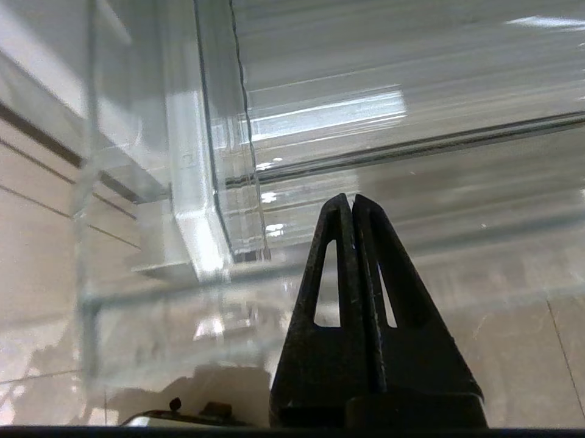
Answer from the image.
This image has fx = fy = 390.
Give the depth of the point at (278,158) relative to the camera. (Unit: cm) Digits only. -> 29.7
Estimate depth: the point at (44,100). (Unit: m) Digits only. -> 0.198
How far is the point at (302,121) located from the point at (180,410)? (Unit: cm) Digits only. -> 93.3
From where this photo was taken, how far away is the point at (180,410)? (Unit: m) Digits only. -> 0.985
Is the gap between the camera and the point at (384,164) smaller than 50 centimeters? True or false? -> True
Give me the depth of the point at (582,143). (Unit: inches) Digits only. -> 12.0
